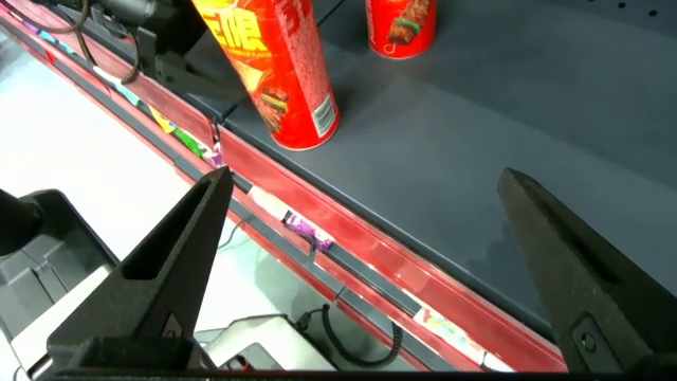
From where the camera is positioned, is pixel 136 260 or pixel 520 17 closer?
pixel 136 260

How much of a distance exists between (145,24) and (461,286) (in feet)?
1.025

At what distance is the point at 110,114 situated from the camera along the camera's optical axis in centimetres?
157.5

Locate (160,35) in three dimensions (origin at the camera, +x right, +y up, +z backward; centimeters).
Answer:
(-14.2, 12.5, -27.6)

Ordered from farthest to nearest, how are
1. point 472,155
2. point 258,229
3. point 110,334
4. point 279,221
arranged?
point 258,229
point 279,221
point 472,155
point 110,334

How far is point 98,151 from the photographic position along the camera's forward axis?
5.085ft

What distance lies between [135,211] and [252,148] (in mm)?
1307

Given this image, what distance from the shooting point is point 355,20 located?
389 millimetres

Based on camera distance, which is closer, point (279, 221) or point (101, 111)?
point (279, 221)

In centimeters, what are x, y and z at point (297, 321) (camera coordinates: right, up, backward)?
(-13.2, -42.2, -113.4)

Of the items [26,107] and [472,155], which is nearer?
[472,155]

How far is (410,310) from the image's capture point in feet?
2.074

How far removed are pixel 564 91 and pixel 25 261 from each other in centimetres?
67.3

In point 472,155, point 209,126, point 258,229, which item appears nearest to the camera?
point 472,155

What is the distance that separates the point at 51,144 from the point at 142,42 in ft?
5.897

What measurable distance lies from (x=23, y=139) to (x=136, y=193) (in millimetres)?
775

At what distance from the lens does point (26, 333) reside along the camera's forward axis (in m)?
0.424

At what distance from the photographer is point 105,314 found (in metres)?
0.069

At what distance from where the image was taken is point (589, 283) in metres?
0.080

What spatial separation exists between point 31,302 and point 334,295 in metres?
0.760

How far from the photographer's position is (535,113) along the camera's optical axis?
295 millimetres

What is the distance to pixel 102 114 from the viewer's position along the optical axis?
1.630 m

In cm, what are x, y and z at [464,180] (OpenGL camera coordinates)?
(10.1, 0.9, -27.7)
